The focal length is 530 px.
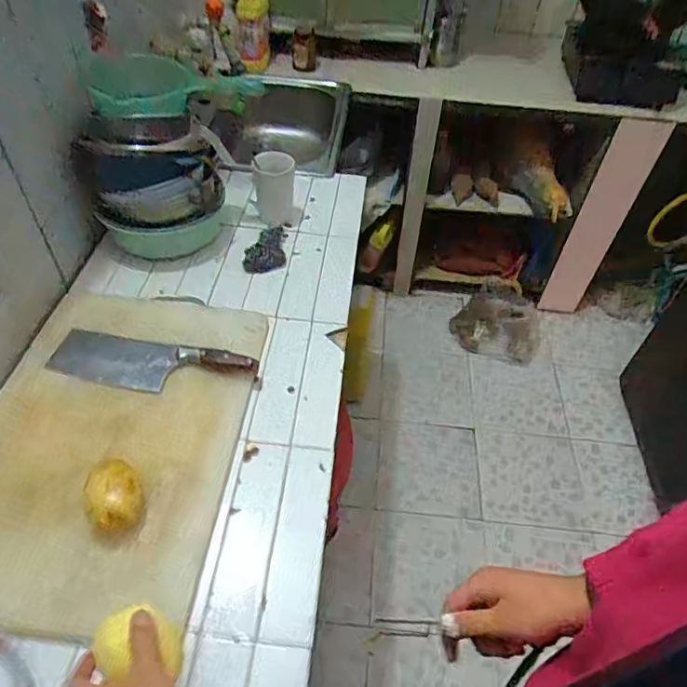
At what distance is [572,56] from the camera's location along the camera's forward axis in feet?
4.683

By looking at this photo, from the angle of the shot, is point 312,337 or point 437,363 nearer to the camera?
point 312,337

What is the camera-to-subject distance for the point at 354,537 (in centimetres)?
139.2

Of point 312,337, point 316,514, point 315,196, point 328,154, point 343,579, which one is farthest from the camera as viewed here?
point 328,154

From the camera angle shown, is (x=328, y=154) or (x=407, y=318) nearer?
(x=328, y=154)

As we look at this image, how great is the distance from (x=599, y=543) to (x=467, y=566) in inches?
14.27

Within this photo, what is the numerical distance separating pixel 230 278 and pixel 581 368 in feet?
4.255

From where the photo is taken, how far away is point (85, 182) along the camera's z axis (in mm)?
854

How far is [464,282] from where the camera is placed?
195.5 cm

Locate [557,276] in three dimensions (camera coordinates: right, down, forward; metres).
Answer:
(0.769, -0.243, 1.911)

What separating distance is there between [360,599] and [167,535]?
81.9 cm

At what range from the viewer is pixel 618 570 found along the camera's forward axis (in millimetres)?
337

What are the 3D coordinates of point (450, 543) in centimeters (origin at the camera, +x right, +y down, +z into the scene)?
(28.3, 53.0, 140.8)

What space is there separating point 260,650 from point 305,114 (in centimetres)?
129.6

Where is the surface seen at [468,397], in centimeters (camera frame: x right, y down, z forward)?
(40.1, 17.1, 170.0)

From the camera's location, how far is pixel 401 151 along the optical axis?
1571 millimetres

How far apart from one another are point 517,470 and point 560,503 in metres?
0.142

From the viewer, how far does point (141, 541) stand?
61.4cm

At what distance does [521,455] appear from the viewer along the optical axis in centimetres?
157.8

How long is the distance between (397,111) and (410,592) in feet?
4.140

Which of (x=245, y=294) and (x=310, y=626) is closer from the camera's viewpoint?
(x=310, y=626)

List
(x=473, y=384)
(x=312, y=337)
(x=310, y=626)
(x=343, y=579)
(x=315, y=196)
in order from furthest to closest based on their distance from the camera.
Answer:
(x=473, y=384), (x=343, y=579), (x=315, y=196), (x=312, y=337), (x=310, y=626)

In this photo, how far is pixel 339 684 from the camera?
1.151 meters
